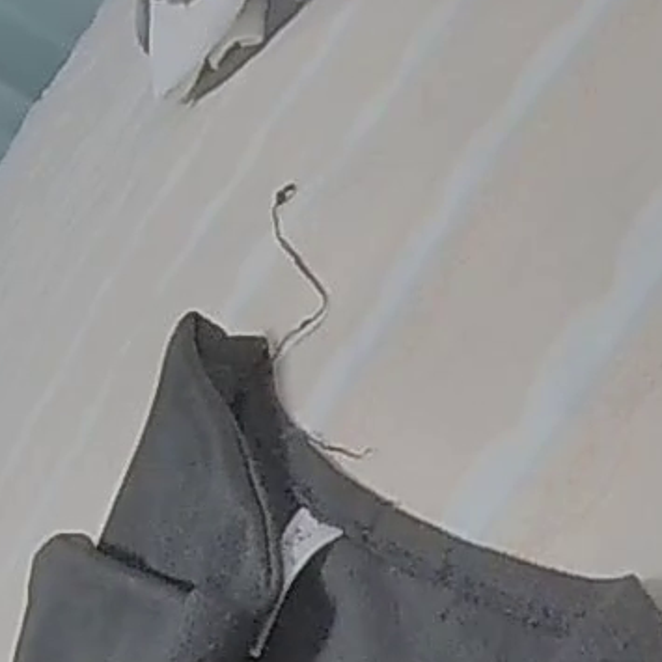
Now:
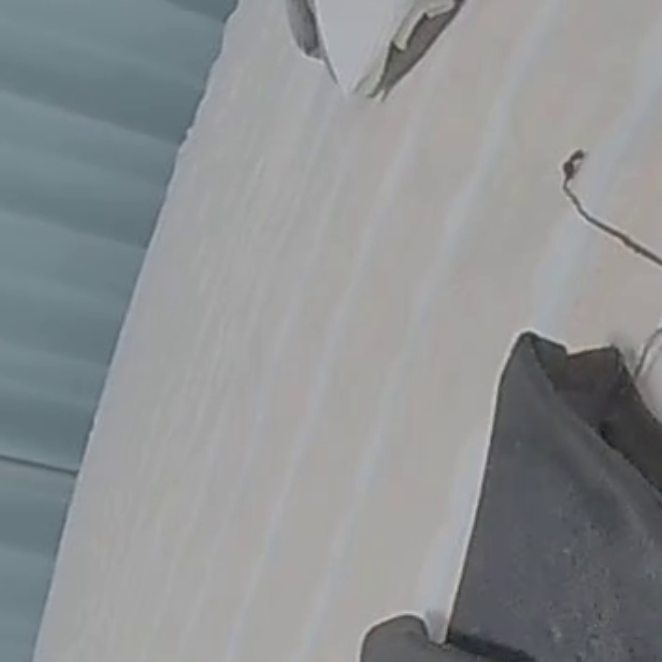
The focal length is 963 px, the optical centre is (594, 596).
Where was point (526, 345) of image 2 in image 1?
[189, 321]
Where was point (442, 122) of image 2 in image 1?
[221, 138]
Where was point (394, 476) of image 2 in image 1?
[105, 425]
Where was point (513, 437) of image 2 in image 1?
[166, 393]
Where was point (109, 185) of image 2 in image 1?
out of view
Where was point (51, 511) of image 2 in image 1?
out of view
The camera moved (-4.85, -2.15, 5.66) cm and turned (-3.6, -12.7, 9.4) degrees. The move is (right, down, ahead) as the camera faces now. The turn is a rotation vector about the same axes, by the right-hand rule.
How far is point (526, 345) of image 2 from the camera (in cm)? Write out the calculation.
Same point in image 1: (189, 321)
Lens distortion: too large to triangulate
Depth ~ 19.2 cm
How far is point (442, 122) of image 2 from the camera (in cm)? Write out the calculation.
Same point in image 1: (221, 138)
Lens distortion: too large to triangulate
Depth ~ 31.9 cm
